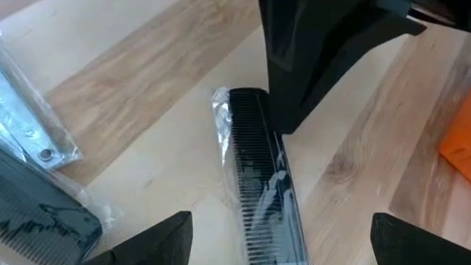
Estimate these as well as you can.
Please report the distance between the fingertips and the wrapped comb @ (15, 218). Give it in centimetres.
~10.5 cm

